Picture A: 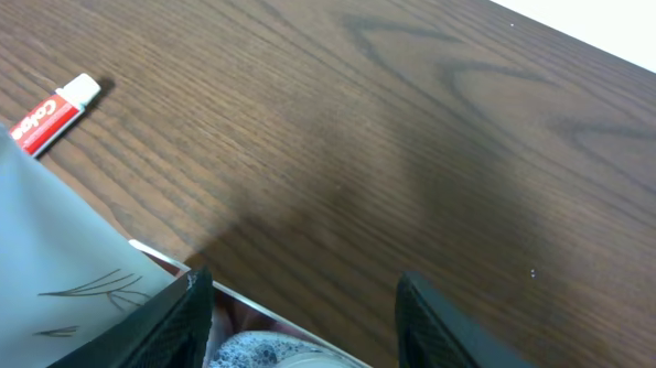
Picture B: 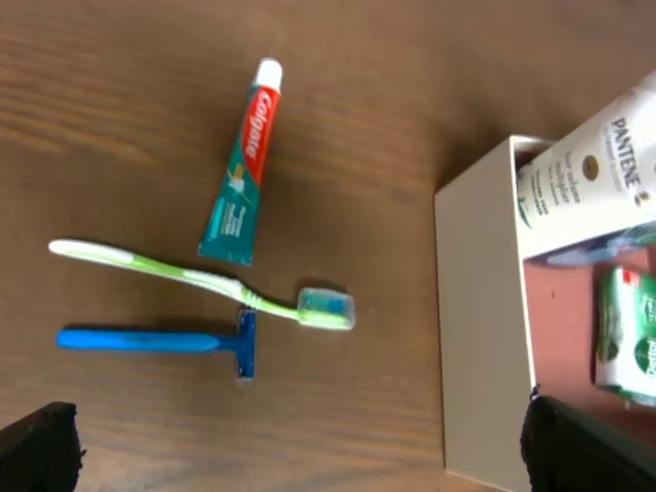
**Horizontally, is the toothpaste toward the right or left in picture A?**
Left

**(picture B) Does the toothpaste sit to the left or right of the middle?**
Left

